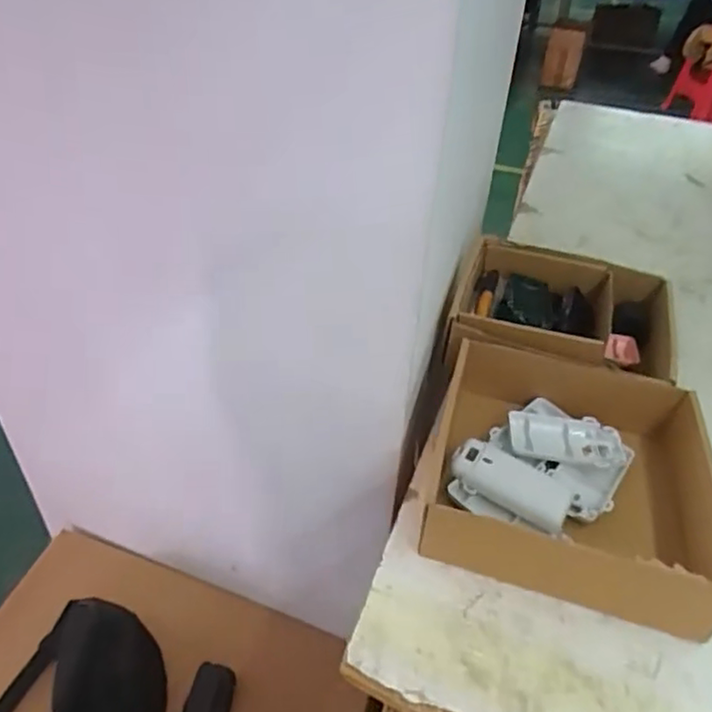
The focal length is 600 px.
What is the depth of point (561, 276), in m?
0.610
